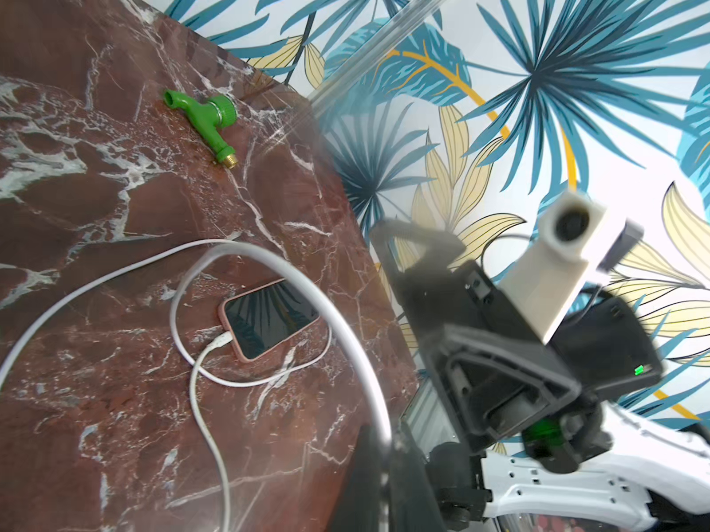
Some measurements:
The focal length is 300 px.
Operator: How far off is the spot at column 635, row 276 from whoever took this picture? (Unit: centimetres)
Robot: Roughly 51.7 cm.
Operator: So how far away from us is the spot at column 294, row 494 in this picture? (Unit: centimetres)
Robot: Looks like 34.7 cm.
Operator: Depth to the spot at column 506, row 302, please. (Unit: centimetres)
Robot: Roughly 18.1 cm from the viewpoint.
